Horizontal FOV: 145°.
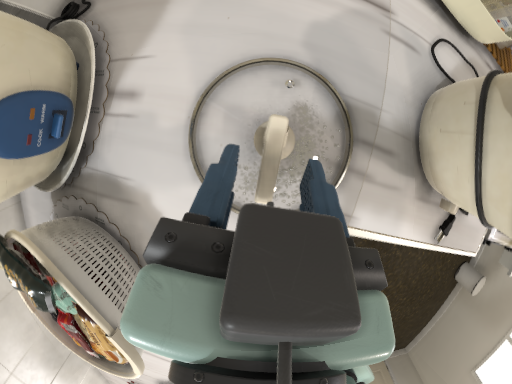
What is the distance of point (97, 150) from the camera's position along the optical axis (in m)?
0.210

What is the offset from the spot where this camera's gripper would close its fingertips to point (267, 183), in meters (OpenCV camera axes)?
(-0.003, 0.013, 0.008)

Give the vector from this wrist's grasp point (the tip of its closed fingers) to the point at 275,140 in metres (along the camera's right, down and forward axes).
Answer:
(0.003, -0.020, -0.002)

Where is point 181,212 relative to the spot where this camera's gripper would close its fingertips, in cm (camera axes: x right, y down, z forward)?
(-10.2, 4.5, 7.5)

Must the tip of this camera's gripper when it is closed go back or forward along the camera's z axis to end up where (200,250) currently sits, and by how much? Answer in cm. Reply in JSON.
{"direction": "back", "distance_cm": 9.0}

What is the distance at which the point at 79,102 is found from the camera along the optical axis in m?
0.185

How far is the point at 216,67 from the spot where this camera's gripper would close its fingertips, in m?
0.129

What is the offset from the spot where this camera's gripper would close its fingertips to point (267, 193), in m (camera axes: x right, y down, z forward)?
(-0.003, 0.021, 0.010)

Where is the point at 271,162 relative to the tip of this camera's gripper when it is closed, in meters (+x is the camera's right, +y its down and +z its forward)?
(0.000, -0.003, 0.003)

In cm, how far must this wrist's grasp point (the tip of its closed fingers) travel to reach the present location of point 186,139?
10.9

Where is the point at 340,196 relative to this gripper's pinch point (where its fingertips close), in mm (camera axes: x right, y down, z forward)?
(88, 25, 68)

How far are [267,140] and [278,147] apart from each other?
0.034 feet

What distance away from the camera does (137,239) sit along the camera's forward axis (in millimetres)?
244

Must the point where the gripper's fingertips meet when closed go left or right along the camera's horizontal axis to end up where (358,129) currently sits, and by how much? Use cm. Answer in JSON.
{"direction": "right", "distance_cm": 10.5}

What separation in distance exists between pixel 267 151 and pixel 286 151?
1.31 inches

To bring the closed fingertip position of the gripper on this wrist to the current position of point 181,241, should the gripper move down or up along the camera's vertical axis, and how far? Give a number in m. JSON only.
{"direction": "down", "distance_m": 0.038}

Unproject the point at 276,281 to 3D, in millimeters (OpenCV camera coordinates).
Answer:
(4, 19, 40)

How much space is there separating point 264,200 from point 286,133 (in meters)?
0.058

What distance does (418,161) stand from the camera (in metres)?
0.210

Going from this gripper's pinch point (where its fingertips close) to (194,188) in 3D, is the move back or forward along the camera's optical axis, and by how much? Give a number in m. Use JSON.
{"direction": "forward", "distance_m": 0.067}
